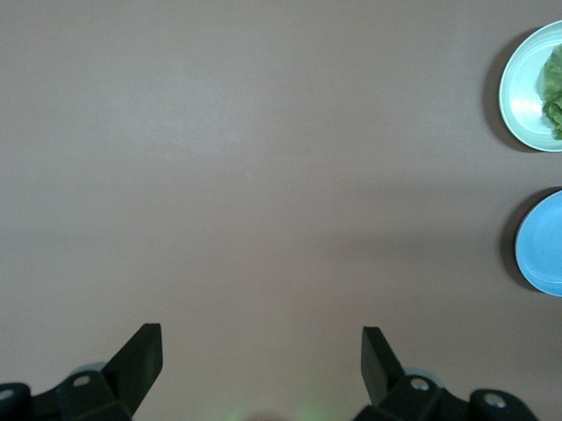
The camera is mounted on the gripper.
> distance the mint plate seen at x=525, y=87 and point x=45, y=261
The distance of the mint plate seen at x=525, y=87 from point x=45, y=261 is about 910 millimetres.
> Camera-to-mint plate seen at x=525, y=87 range?
From where the picture was taken, the mint plate seen at x=525, y=87 is about 552 millimetres away.
> Point x=45, y=261 — depth?
Point x=45, y=261 lies at roughly 647 millimetres from the camera.
> Is point x=470, y=354 further away from the camera than point x=495, y=47?
Yes.
> is point x=105, y=343 more distant from the lens than point x=473, y=113
Yes.
